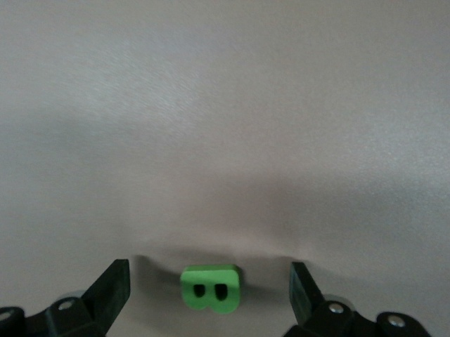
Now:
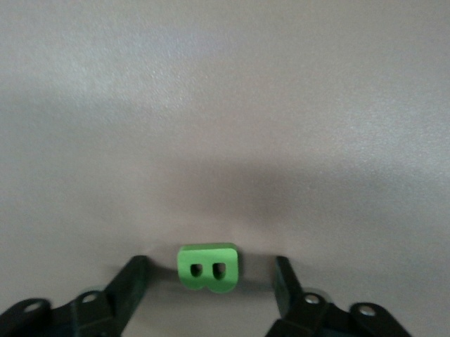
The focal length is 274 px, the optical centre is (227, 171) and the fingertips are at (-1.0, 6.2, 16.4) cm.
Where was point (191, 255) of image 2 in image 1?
[194, 276]
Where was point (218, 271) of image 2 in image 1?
[220, 292]
